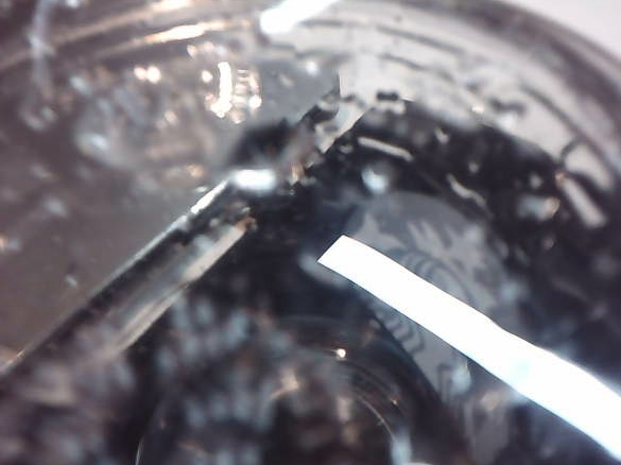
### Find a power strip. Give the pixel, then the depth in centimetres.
No power strip in this image.

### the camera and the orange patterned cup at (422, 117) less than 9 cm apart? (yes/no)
Not visible.

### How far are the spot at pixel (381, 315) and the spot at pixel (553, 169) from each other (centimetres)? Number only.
9.4

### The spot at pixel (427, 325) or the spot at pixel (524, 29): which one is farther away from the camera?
spot at pixel (524, 29)

